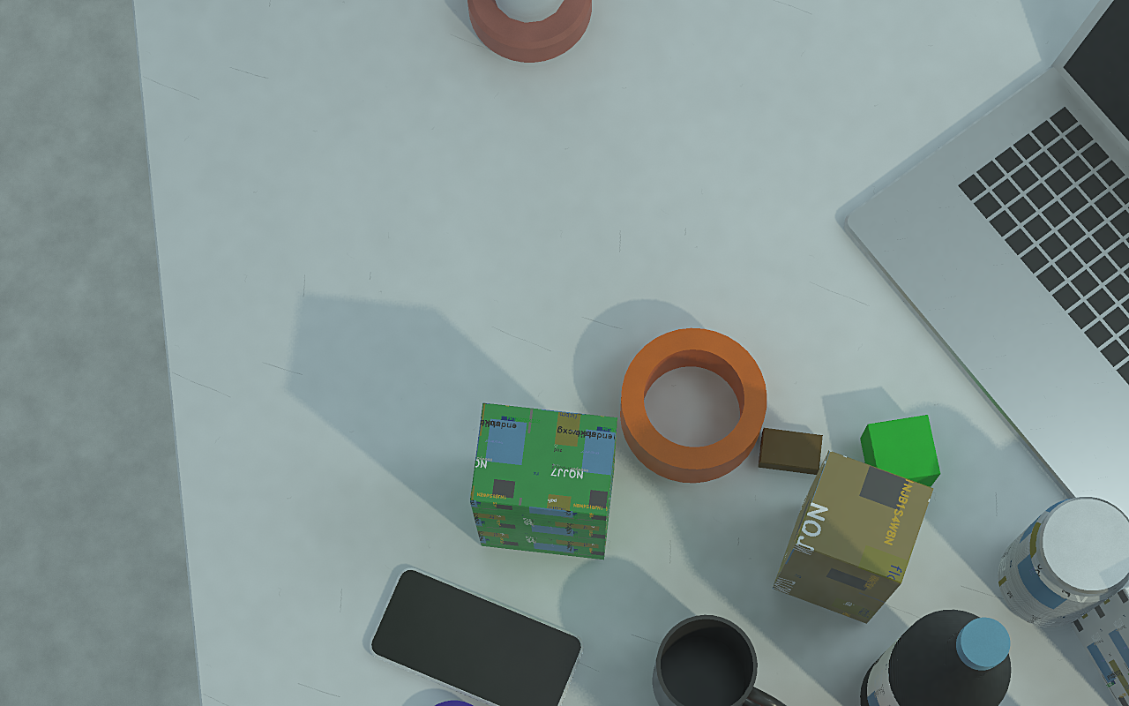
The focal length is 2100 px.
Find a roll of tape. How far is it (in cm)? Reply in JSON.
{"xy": [711, 358], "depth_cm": 160.1}
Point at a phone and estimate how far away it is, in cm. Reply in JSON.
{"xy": [474, 643], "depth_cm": 156.7}
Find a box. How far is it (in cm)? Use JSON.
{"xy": [543, 480], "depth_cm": 143.9}
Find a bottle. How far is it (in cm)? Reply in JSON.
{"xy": [942, 664], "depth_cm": 133.3}
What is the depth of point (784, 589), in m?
1.572
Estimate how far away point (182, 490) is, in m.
1.610
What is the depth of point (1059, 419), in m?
1.607
